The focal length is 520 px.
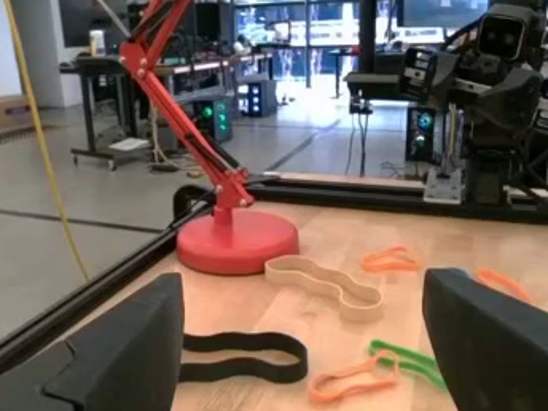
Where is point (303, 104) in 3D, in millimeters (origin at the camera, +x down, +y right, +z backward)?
(-975, 277, -4982)

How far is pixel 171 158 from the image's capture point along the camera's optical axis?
456.0 cm

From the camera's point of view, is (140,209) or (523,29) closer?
(523,29)

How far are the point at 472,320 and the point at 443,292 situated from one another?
10mm

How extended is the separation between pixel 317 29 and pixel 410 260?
4535 mm

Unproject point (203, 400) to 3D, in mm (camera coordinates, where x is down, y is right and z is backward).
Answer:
(138, -51, -365)

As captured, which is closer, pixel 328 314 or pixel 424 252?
pixel 328 314

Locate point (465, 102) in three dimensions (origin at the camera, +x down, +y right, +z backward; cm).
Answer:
(-11.1, 20.6, -56.1)

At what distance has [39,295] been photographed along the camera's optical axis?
217.8 centimetres

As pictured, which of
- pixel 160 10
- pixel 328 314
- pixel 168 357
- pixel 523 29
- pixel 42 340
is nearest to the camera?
pixel 168 357

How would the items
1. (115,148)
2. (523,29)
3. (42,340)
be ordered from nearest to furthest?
(42,340) < (523,29) < (115,148)

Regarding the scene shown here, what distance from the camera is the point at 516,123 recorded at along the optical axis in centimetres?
52.9

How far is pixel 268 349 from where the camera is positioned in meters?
0.42

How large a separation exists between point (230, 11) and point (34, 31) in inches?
89.63

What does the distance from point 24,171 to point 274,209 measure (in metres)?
3.93

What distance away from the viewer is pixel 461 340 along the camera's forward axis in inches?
3.60

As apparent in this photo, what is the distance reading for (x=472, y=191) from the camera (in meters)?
0.73

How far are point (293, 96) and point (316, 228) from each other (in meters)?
4.41

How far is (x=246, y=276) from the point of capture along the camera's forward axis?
1.824 ft

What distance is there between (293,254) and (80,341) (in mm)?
532

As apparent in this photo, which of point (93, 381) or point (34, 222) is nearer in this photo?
point (93, 381)

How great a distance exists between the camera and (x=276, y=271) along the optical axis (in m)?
0.54

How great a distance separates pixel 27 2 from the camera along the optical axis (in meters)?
5.28
